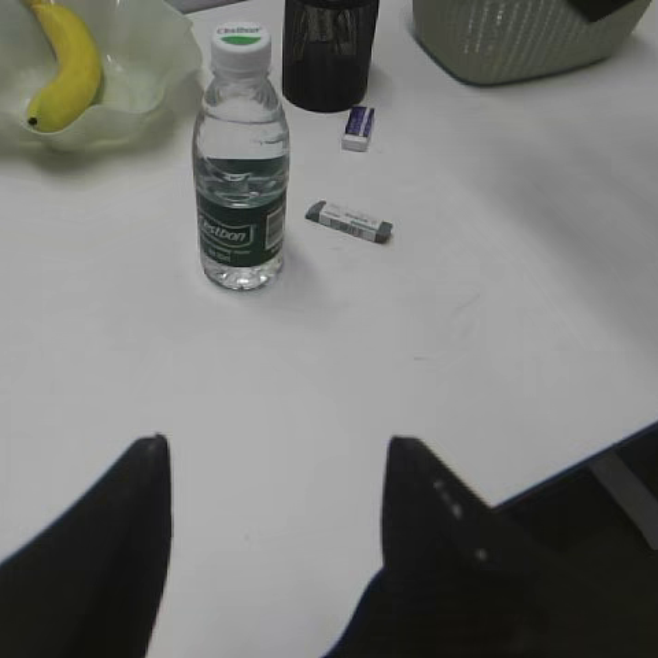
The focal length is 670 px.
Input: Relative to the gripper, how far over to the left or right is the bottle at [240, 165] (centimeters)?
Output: Left by 1.6 centimeters
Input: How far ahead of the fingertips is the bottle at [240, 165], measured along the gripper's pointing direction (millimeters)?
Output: 275 millimeters
